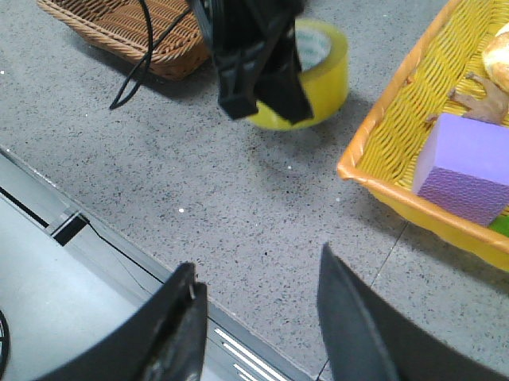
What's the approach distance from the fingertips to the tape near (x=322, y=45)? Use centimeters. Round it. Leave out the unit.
29
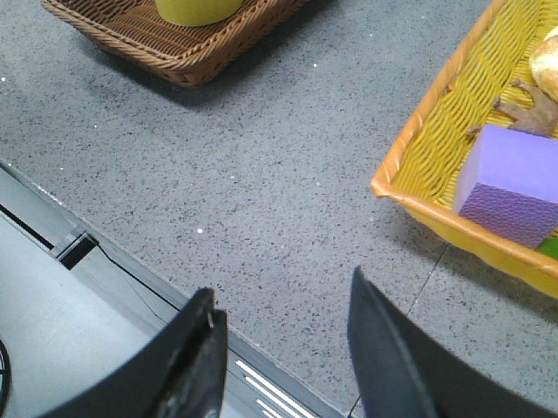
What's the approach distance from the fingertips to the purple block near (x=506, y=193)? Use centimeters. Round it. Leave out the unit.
17
